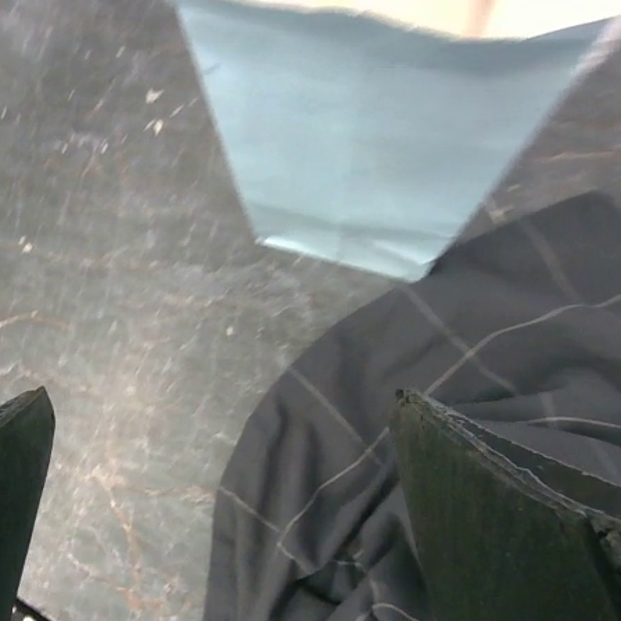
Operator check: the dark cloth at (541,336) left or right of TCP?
right
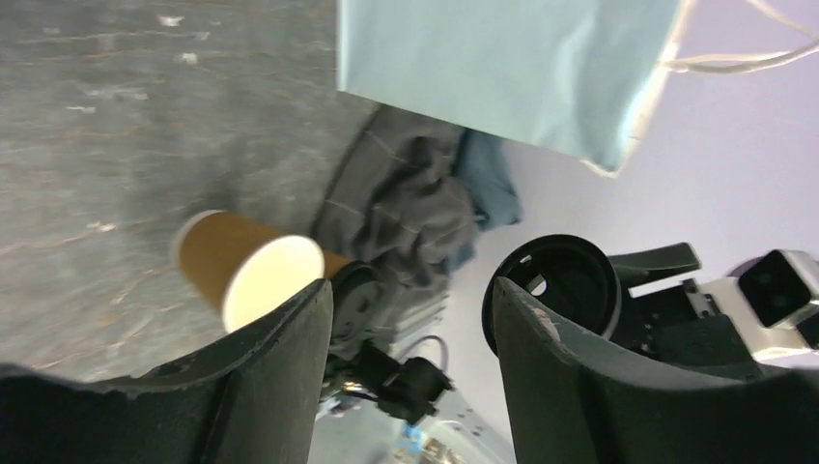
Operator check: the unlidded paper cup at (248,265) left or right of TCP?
left
